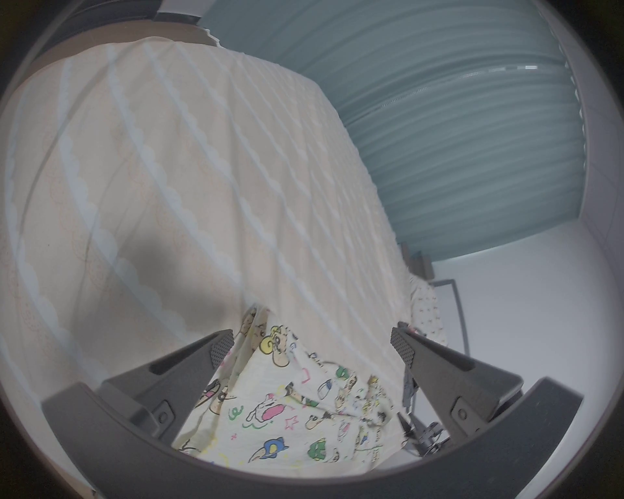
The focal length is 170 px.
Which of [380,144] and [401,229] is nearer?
[380,144]

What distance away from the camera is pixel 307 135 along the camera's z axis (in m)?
0.417

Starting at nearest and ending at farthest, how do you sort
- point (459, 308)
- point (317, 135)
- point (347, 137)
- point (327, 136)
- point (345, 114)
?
point (317, 135)
point (327, 136)
point (347, 137)
point (345, 114)
point (459, 308)

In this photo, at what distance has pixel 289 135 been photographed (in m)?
0.338

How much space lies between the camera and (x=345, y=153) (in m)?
0.699

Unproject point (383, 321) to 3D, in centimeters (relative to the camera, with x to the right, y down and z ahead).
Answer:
(27.0, 26.4, 56.2)

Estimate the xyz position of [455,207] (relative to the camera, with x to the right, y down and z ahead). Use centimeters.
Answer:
(133.1, -38.6, 122.4)

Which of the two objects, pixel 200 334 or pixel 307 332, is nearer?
pixel 200 334

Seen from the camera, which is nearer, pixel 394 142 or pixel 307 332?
pixel 307 332

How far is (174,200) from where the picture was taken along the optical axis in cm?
13.6

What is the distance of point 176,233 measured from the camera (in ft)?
0.438

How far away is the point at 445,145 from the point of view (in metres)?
0.921

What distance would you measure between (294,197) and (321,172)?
177mm

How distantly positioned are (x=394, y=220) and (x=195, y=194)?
167.4cm

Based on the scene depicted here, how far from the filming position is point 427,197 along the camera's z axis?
1.261 metres

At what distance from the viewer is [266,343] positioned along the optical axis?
0.467 ft

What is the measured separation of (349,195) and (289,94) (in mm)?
393

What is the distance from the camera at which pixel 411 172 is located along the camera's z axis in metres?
1.170

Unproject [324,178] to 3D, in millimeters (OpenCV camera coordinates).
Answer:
(37, -187, 425)

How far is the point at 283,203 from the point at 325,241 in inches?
5.00

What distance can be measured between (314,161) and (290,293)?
34.0 centimetres

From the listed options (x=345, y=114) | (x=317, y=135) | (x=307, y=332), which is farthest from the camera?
(x=345, y=114)

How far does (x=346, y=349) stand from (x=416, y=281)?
1304mm
